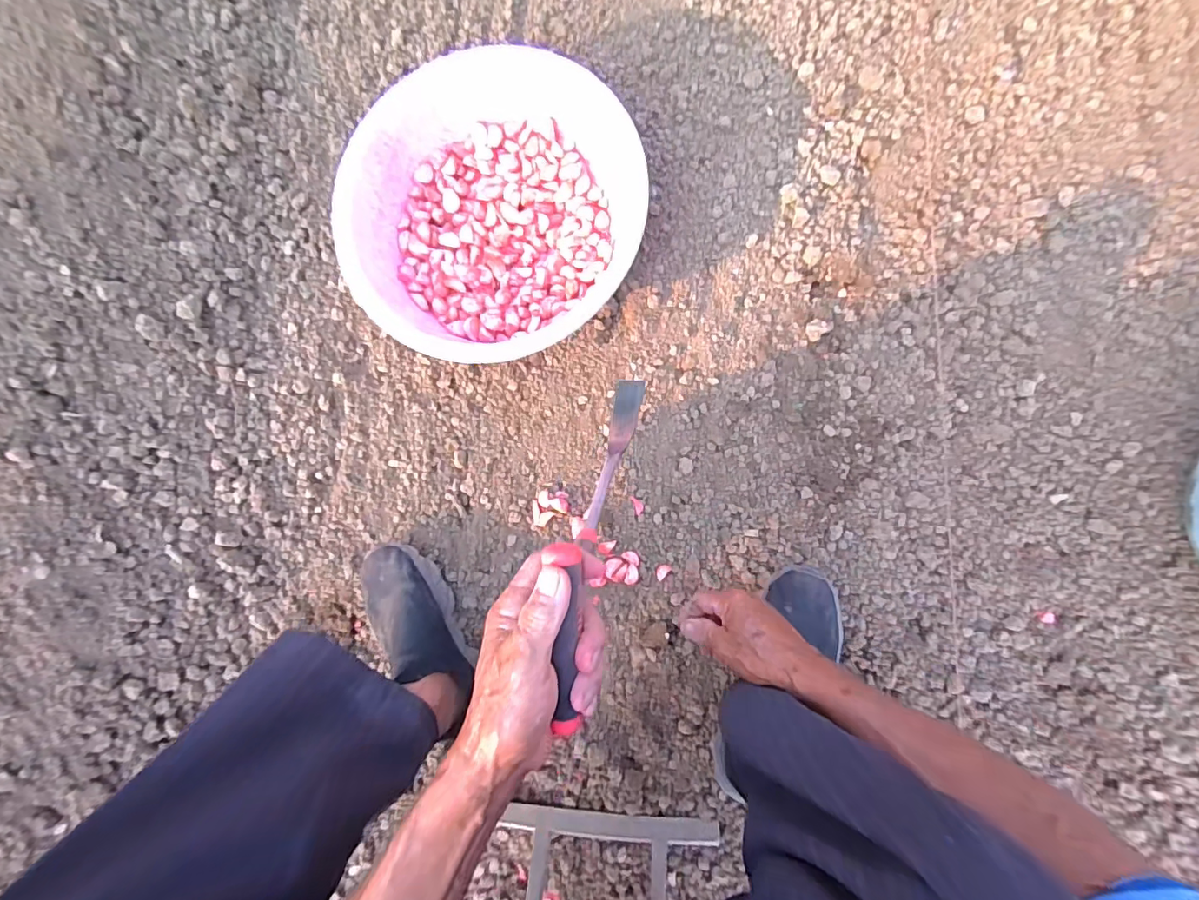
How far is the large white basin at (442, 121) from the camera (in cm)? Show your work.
Edge pixels: (495, 44), (493, 363)
Real size across the view ≈ 41.2 cm
Size in the image = sqrt((495 - 493)^2 + (363 - 44)^2) = 319 px
Focal length ≈ 530 px
Distance from the camera = focal length * real size / size in the image = 530 * 41.2 / 319 = 68.5 cm
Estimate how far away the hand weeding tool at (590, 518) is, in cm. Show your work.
Edge pixels: (626, 379), (557, 737)
Real size across the view ≈ 30.3 cm
Size in the image = sqrt((626 - 557)^2 + (737 - 379)^2) = 365 px
Distance from the camera = focal length * real size / size in the image = 530 * 30.3 / 365 = 44.0 cm
